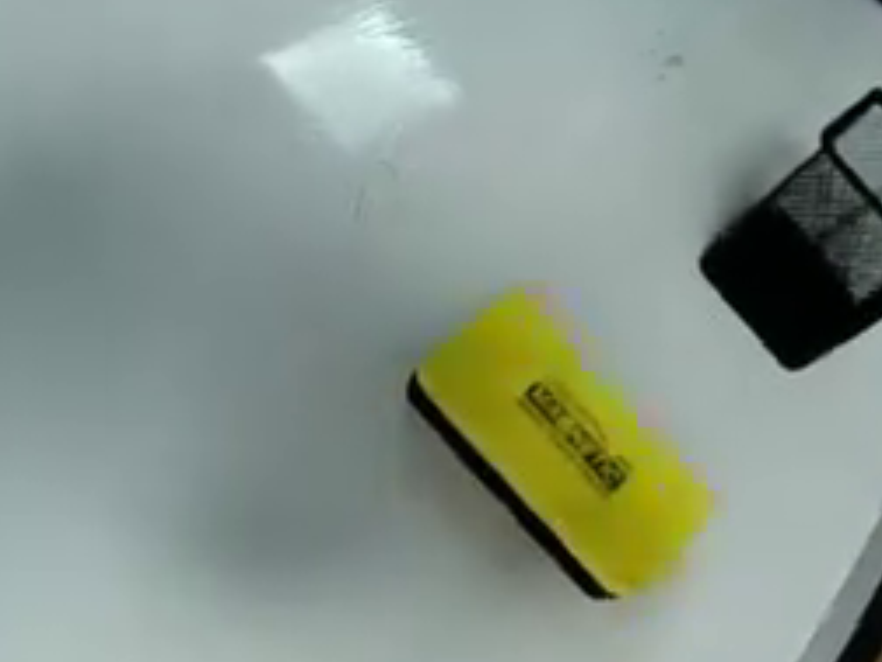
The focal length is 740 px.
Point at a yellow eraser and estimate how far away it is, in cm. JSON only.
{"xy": [547, 432], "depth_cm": 24.7}
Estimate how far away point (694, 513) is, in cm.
25.3
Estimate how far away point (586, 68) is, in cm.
35.4
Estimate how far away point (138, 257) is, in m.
0.244
